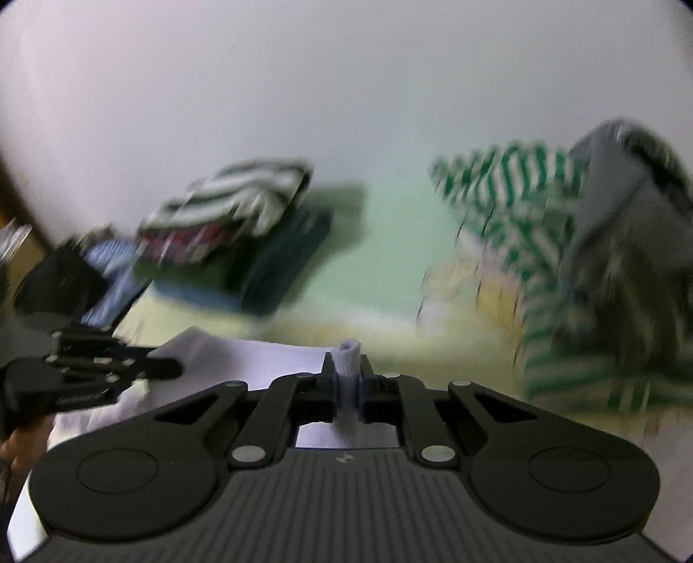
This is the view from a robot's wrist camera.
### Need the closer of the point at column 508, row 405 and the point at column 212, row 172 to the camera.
The point at column 508, row 405.

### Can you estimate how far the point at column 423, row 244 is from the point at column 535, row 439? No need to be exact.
310mm.

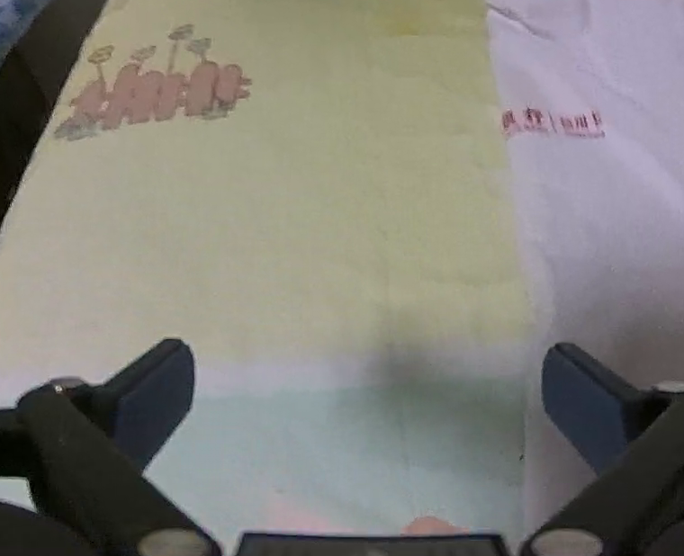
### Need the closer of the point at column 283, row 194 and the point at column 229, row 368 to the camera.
The point at column 229, row 368.

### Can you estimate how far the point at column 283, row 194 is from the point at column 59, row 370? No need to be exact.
147mm.

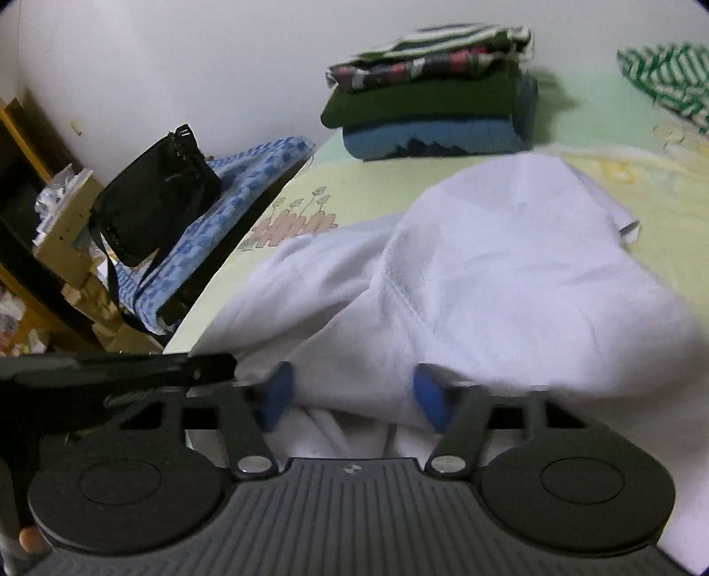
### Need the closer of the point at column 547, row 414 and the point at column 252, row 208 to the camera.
The point at column 547, row 414.

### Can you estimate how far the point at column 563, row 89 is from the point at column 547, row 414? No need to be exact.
450mm.

